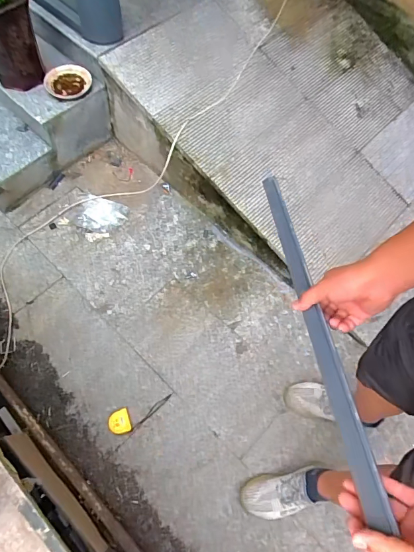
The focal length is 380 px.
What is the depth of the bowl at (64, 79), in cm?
148.0
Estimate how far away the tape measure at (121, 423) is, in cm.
118.4
